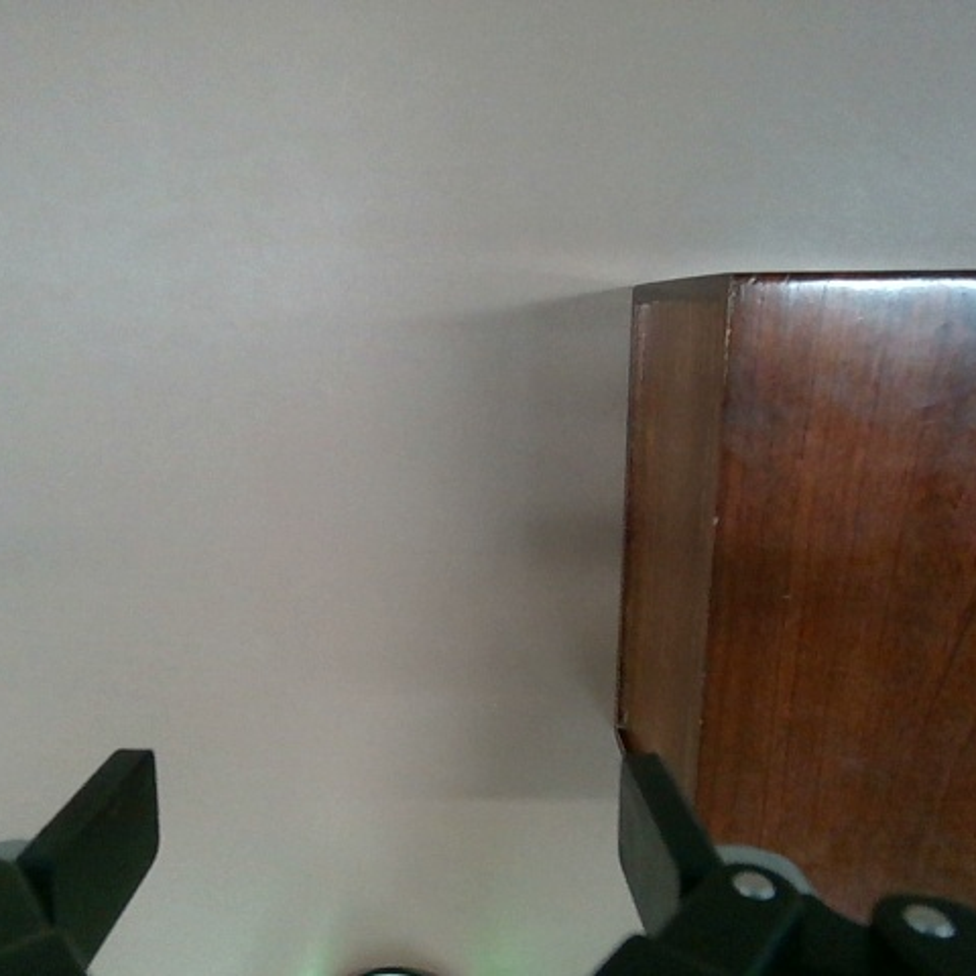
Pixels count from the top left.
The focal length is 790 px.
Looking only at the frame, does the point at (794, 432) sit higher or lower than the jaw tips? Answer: higher
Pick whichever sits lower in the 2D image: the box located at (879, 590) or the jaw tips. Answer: the jaw tips
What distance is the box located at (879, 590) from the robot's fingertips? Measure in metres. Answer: 0.311 m
